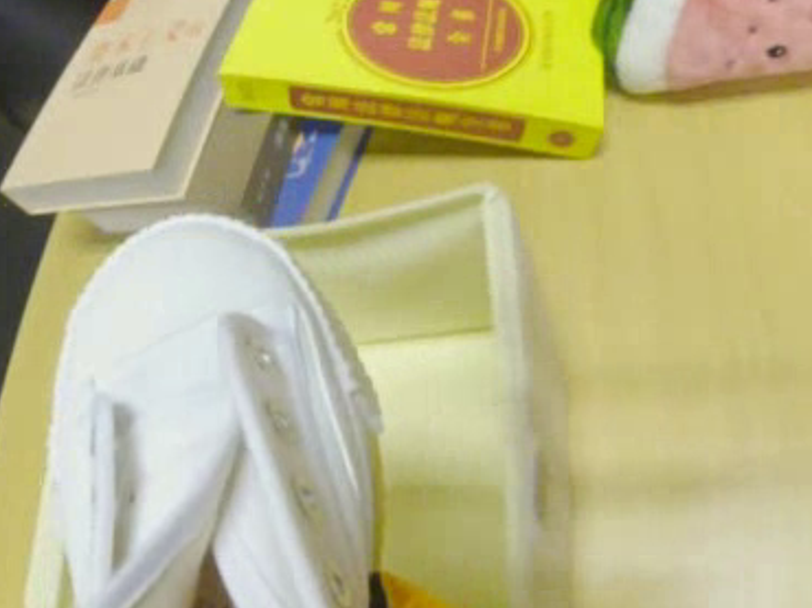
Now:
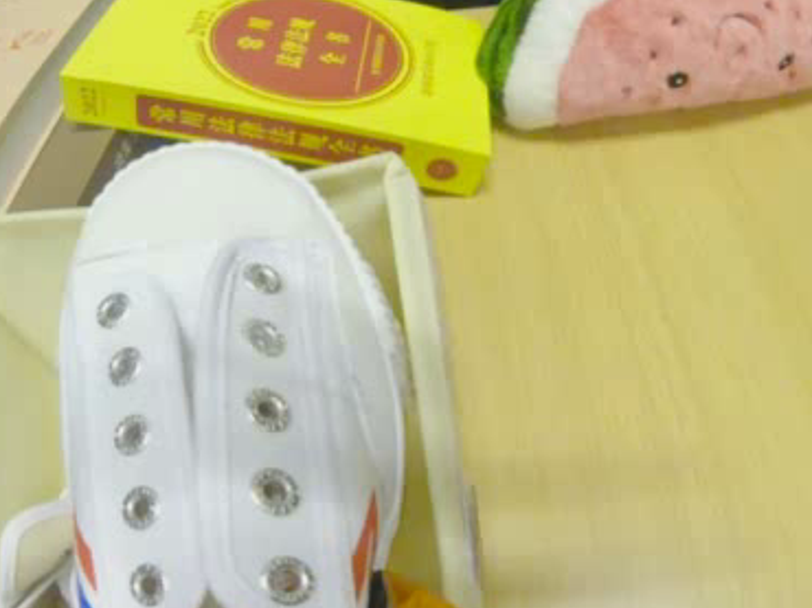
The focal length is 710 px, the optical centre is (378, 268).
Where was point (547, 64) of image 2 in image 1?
[654, 41]
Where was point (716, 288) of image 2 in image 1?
[801, 254]
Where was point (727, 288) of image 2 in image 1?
[811, 254]
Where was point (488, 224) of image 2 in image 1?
[601, 189]
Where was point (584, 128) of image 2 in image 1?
[694, 92]
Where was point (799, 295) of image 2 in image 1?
out of view
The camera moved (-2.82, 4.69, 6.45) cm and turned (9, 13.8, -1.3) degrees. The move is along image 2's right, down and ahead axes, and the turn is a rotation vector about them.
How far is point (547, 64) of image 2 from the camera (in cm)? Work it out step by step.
Match in image 1: (654, 41)
Lens distortion: too large to triangulate
Depth by eye: about 43.0 cm
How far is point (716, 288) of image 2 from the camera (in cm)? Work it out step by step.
Match in image 1: (801, 254)
Lens distortion: too large to triangulate
Depth by eye: about 37.6 cm
